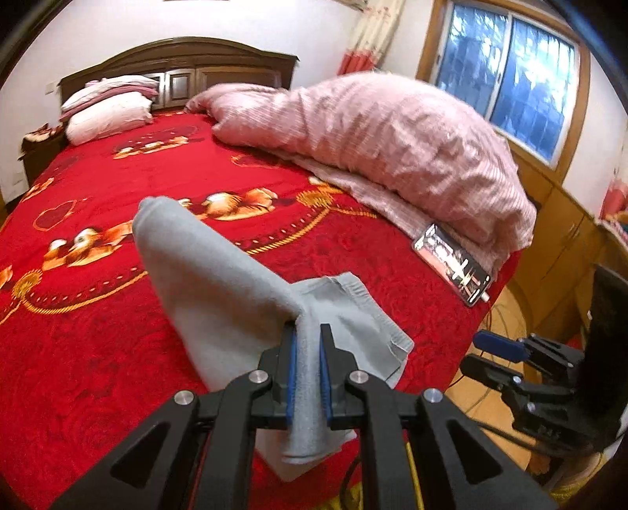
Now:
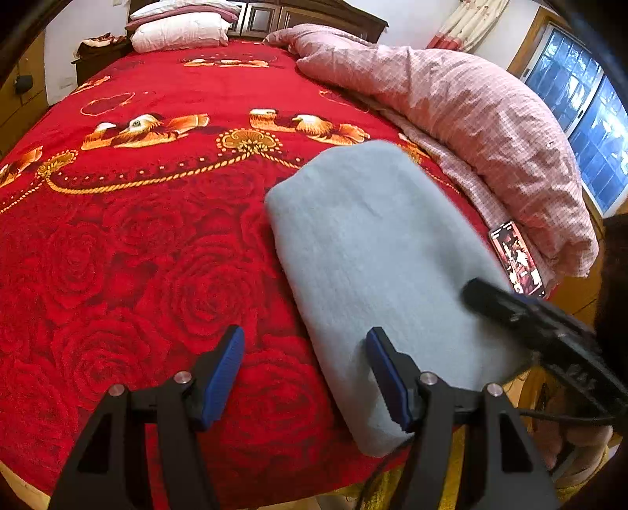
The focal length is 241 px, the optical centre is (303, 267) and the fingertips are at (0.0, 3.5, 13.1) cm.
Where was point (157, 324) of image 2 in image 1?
[128, 403]
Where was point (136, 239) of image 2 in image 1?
[101, 346]
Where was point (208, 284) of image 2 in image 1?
[156, 370]
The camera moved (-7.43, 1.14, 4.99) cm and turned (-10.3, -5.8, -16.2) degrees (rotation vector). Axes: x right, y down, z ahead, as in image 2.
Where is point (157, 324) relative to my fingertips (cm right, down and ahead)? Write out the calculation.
In image 1: (128, 403)
Lens distortion: too large to triangulate
Depth by eye ≈ 13.6 cm
Right of the camera ≈ -9.7 cm
Down from the camera ≈ 3.8 cm
From the fingertips = (right, down, depth) - fingertips = (-9.7, 3.8, 13.6) - (0.0, 3.5, 13.1) = (-9.7, 0.3, 0.5) cm
Between the fingers? no
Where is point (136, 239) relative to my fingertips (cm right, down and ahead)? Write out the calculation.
In image 1: (101, 346)
Lens distortion: too large to triangulate
Depth by eye ≈ 16.0 cm
Right of the camera ≈ -13.6 cm
Down from the camera ≈ -2.2 cm
From the fingertips = (right, down, depth) - fingertips = (-13.6, -2.2, 16.0) - (0.0, 3.5, 13.1) = (-13.6, -5.7, 2.9) cm
Between the fingers? no
